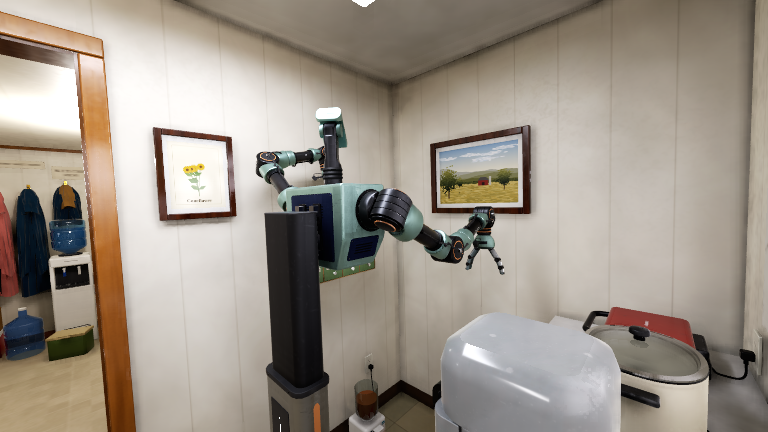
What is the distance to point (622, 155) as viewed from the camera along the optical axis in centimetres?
122.1

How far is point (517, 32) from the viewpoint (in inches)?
57.42

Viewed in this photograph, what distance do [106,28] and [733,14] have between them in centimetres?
219.2

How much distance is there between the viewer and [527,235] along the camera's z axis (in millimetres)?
1505

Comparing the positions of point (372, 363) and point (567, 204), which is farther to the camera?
point (372, 363)

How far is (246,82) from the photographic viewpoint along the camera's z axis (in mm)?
1355

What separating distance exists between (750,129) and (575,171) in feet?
1.694

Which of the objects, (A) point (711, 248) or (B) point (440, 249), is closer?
(B) point (440, 249)

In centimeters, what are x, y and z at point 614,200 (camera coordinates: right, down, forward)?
(100.5, -6.8, 124.9)

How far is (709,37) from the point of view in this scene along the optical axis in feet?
3.394

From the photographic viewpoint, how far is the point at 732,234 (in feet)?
3.367

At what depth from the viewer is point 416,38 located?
148.2 centimetres

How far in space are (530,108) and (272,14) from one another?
1.294m

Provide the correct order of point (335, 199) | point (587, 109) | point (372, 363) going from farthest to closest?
1. point (372, 363)
2. point (587, 109)
3. point (335, 199)

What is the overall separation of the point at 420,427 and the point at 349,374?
574mm

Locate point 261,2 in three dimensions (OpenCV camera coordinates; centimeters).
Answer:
(-50.4, -87.9, 117.9)

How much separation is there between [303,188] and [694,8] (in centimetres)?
156.1

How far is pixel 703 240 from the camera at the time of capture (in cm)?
107.6

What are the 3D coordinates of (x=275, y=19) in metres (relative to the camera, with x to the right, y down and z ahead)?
(-0.489, -0.885, 1.291)

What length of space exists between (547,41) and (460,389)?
158.7cm

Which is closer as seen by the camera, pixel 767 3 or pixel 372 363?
pixel 767 3

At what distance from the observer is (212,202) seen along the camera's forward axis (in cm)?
124.7

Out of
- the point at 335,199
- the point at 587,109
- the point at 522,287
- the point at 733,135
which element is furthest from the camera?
the point at 522,287
